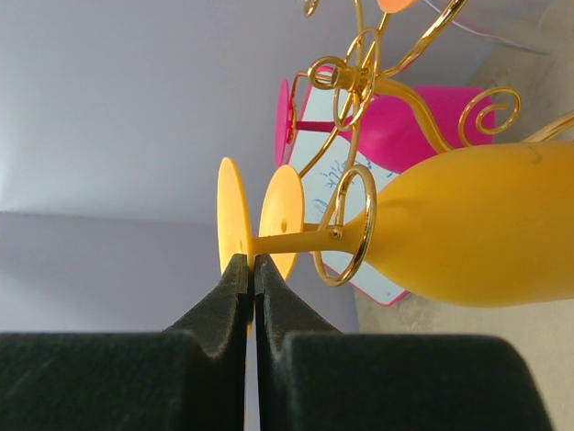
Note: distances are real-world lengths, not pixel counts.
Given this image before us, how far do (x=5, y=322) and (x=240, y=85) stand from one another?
2.451ft

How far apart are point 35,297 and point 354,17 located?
88.7cm

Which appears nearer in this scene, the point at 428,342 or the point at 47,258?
the point at 428,342

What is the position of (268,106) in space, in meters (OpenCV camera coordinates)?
(-0.033, -0.189, 0.690)

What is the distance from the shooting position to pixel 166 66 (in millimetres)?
602

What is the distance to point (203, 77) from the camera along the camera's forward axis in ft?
2.054

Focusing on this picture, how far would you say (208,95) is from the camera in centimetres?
65.8

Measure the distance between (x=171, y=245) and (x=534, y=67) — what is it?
2.725ft

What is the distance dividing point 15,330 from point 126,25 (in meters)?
0.721

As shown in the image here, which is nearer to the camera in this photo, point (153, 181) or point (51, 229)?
point (153, 181)

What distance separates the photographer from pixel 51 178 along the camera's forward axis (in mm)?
836

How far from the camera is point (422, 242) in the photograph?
14.4 centimetres

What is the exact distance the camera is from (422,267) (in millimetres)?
148

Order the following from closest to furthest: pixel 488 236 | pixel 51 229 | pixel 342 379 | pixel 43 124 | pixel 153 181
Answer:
pixel 342 379 → pixel 488 236 → pixel 43 124 → pixel 153 181 → pixel 51 229

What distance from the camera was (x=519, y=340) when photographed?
515 millimetres

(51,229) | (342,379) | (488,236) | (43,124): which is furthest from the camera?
(51,229)

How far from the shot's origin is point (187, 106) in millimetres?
677

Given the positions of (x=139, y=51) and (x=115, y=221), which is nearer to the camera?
(x=139, y=51)

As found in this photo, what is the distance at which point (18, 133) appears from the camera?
704 millimetres

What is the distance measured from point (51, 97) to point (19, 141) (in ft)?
0.506

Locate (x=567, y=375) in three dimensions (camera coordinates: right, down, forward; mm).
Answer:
(302, 173, 451)

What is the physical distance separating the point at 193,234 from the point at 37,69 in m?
0.556

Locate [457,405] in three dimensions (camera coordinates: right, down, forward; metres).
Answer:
(0.013, 0.015, 0.032)
